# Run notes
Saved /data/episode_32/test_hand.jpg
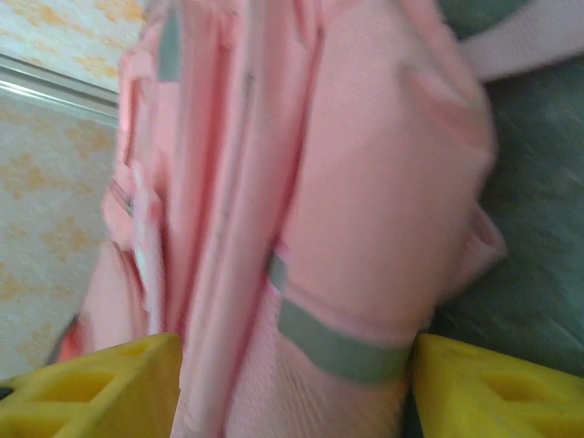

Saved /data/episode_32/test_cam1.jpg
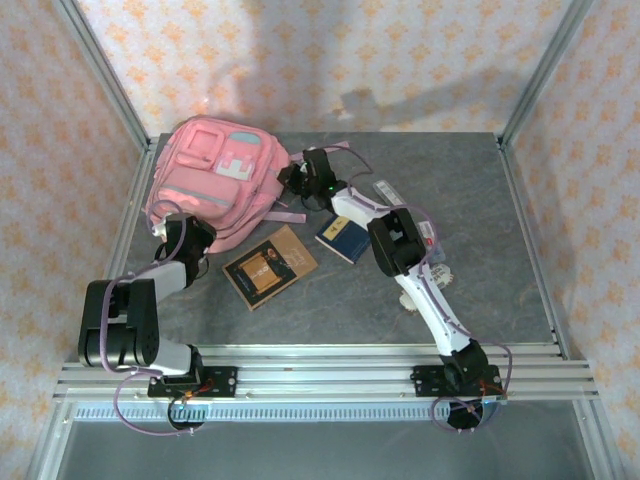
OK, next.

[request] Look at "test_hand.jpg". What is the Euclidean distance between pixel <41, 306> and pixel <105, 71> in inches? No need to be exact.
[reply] about 12 inches
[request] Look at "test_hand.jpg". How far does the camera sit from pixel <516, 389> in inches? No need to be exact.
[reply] about 3 inches
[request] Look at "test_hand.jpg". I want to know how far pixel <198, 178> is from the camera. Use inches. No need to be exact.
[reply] about 5 inches
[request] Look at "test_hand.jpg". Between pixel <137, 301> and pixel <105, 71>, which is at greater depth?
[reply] pixel <105, 71>
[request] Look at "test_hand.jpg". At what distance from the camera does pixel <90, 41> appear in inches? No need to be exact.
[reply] about 15 inches
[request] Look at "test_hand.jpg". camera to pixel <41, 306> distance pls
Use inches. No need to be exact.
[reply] about 18 inches
